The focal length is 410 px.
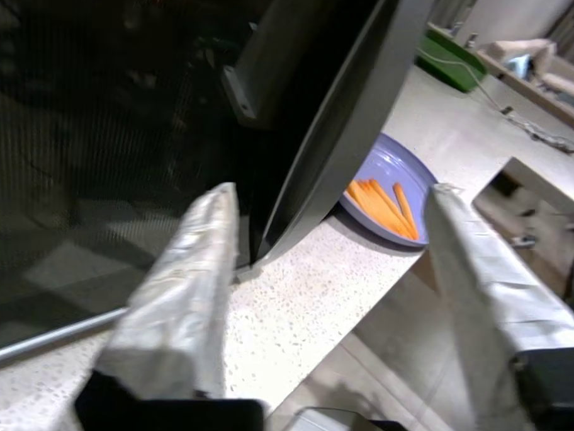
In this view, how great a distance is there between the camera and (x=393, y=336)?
1.504 m

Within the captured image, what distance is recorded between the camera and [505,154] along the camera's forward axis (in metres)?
0.822

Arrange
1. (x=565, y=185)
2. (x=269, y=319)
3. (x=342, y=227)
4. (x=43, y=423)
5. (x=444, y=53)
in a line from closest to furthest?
(x=43, y=423)
(x=269, y=319)
(x=342, y=227)
(x=565, y=185)
(x=444, y=53)

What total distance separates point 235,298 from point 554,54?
3.271 meters

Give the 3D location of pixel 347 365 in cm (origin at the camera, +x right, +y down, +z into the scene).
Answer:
(19.9, 49.5, 134.5)

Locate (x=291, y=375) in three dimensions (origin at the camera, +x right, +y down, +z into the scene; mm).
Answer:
(3, 119, 305)

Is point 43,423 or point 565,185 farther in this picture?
point 565,185

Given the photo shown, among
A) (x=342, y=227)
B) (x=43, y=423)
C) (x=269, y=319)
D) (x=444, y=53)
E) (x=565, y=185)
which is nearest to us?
(x=43, y=423)

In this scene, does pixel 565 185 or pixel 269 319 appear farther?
pixel 565 185

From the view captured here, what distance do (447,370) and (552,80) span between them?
2199 millimetres

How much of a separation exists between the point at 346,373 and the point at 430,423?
315 millimetres

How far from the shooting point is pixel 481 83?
1110 millimetres

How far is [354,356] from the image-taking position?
1.380 metres

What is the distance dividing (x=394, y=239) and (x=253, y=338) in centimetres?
20.9

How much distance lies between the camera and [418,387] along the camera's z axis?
1.391 m

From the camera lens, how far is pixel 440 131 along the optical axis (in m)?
0.778

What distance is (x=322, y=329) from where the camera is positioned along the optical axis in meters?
0.349

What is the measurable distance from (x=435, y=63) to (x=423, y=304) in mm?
1019

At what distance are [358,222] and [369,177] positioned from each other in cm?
8.8

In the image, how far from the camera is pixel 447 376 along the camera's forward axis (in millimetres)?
1468

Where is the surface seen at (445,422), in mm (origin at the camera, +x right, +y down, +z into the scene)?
(524, 684, 1334)

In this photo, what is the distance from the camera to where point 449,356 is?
1531mm

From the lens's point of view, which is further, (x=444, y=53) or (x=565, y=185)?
(x=444, y=53)
